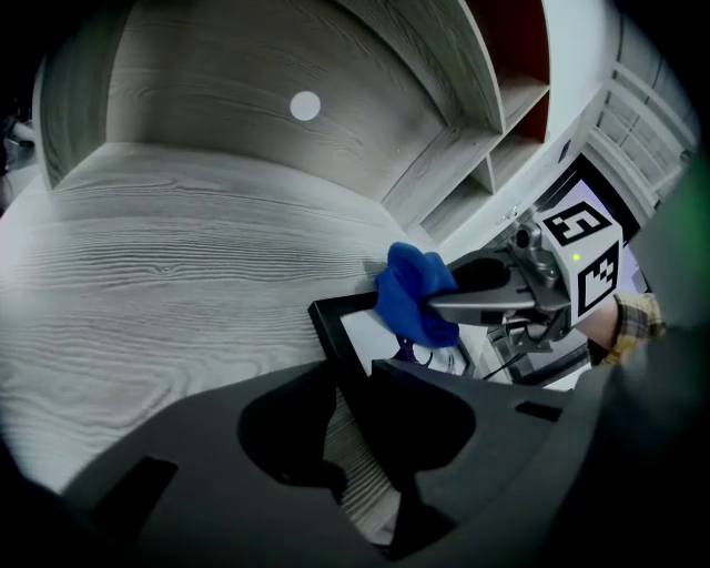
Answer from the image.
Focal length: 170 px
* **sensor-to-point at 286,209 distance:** 18.6 centimeters
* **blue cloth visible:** yes
